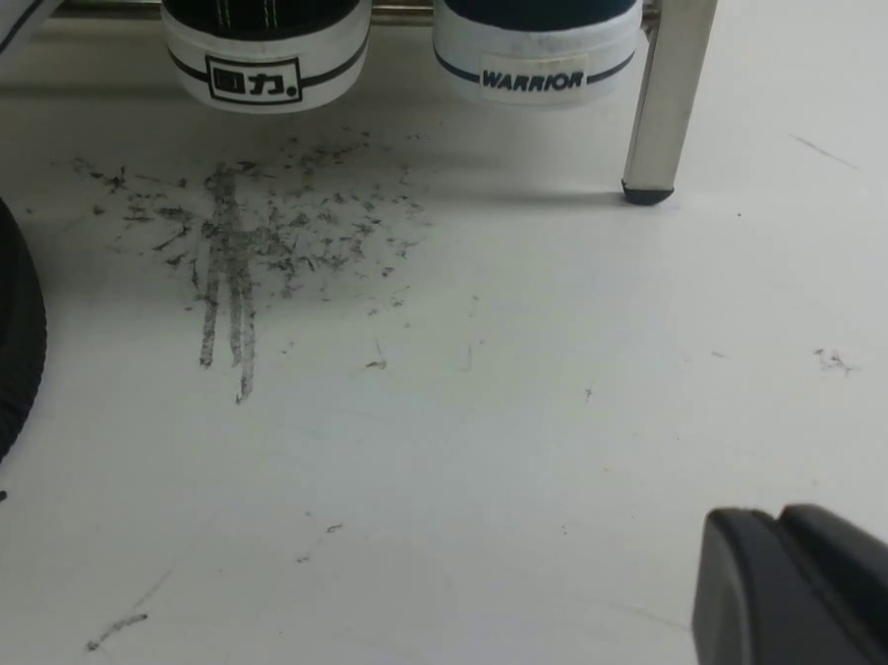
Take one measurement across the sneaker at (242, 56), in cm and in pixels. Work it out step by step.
Physical size ~ 6.5 cm
Endpoints: (171, 56), (364, 56)
Apparent size = 364 - 171 = 193 px
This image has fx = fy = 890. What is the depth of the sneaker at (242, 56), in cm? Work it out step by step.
Depth = focal length * physical size / apparent size = 890 * 6.5 / 193 = 30.0 cm
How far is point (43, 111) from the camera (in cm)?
45.2
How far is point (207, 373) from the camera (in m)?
0.316
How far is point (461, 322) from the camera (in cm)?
33.9
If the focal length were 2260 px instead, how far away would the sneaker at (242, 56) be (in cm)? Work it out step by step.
Depth = focal length * physical size / apparent size = 2260 * 6.5 / 193 = 76.1 cm
